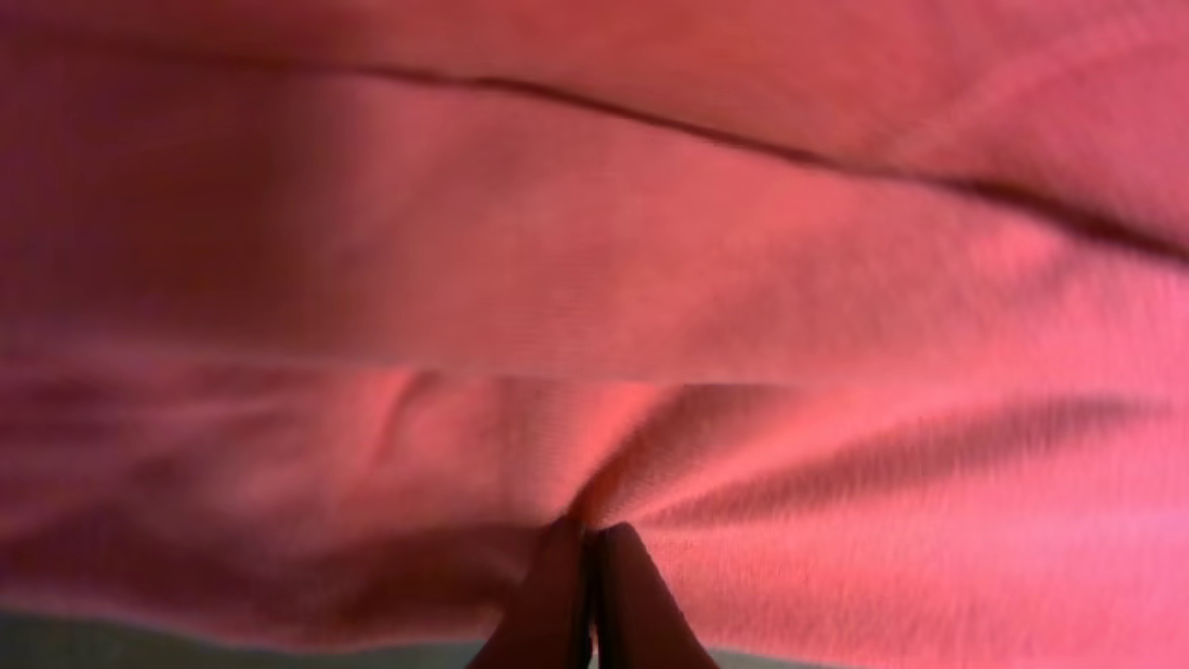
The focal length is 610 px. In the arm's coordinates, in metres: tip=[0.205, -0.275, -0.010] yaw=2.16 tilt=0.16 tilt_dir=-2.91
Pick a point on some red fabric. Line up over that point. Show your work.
Red fabric: at (757, 307)
Spot straight below the gripper: (587, 550)
Offset right in the picture ~ 0.024 m
Offset up in the picture ~ 0.039 m
Picture right, in the arm's axes = (cos(yaw), sin(yaw)) = (cos(2.16), sin(2.16)) = (-0.556, 0.831)
Picture up, in the arm's axes = (-sin(yaw), cos(yaw)) = (-0.831, -0.556)
Move = offset right * picture right + offset up * picture up = 0.024 * (-0.556, 0.831) + 0.039 * (-0.831, -0.556) = (-0.046, -0.002) m
New position = tip + move = (0.205, -0.275) + (-0.046, -0.002) = (0.159, -0.277) m
Length of the move = sqrt((-0.046)**2 + (-0.002)**2) = 0.046 m
Lined up already (within 0.02 m)? 0.046 >= 0.02, so no
